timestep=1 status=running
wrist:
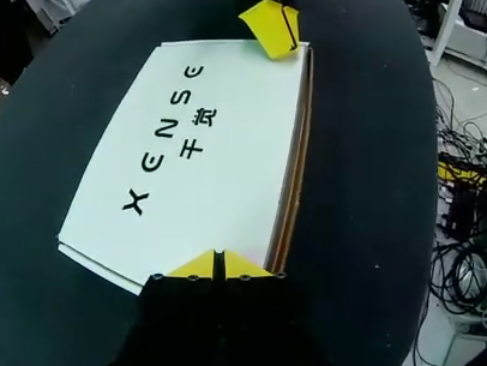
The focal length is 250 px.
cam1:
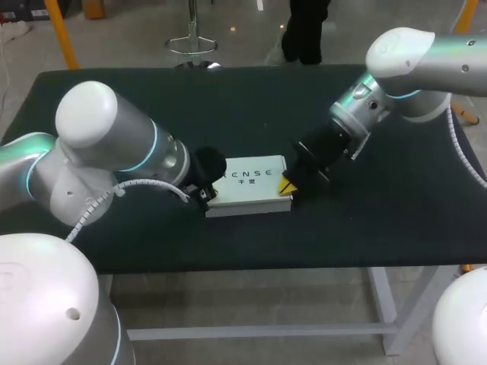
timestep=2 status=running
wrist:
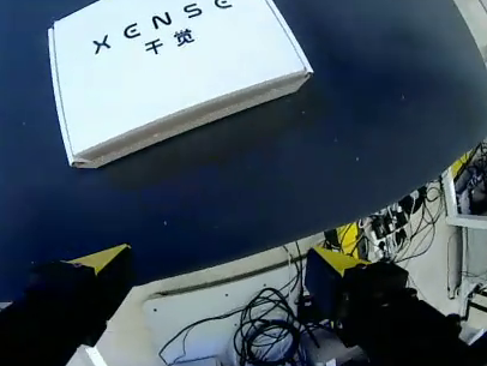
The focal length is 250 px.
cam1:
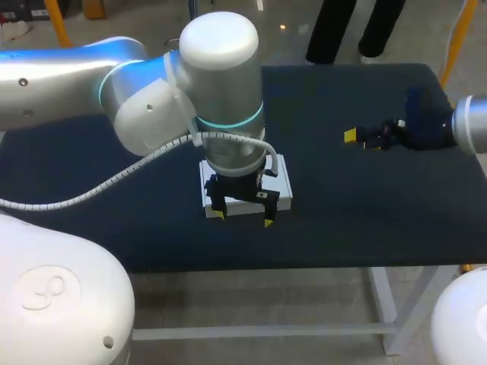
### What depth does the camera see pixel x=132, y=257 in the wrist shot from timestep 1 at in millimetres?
123 millimeters, roughly.

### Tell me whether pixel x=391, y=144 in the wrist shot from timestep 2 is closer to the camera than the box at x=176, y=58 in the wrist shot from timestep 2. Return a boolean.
False

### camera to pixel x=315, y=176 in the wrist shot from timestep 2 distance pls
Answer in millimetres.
220 millimeters, roughly.

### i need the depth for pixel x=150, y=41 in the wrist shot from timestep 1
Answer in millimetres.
Depth: 268 millimeters.

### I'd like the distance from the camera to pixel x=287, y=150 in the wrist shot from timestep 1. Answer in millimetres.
It's roughly 140 millimeters from the lens.

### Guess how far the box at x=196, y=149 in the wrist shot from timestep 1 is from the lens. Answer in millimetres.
150 millimeters or so.

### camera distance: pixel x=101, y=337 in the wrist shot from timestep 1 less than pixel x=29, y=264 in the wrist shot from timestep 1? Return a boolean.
True

